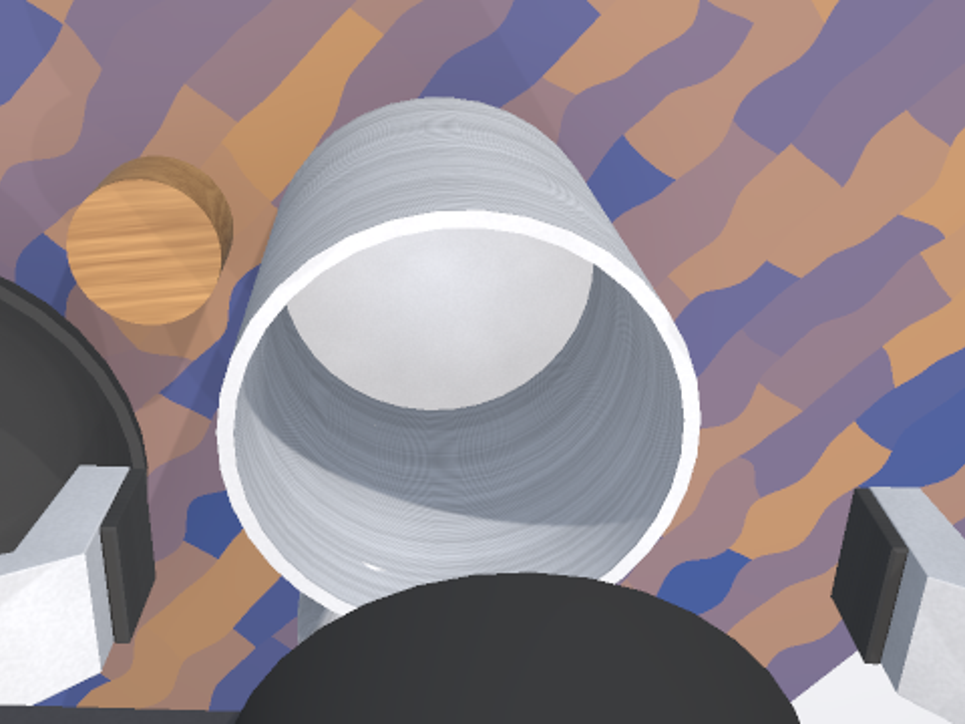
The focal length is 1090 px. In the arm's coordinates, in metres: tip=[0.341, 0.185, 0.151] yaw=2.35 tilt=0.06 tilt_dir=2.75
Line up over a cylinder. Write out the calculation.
Cylinder: at (151, 240)
Going straight down, the gripper lands at: (452, 274)
Gap right in the picture: about -0.073 m
Gap up in the picture: about 0.016 m
Picture right, in the arm's axes = (cos(yaw), sin(yaw)) = (cos(2.35), sin(2.35)) = (-0.703, 0.711)
Picture up, in the arm's axes = (-sin(yaw), cos(yaw)) = (-0.711, -0.703)
Move = gap right * picture right + gap up * picture up = -0.073 * (-0.703, 0.711) + 0.016 * (-0.711, -0.703) = (0.040, -0.063) m
Target = tip + move = (0.341, 0.185) + (0.040, -0.063) = (0.381, 0.122) m
Distance to move = sqrt(0.040^2 + (-0.063)^2) = 0.075 m
Lined up to begin with (within 0.02 m)? 0.075 >= 0.02, so no
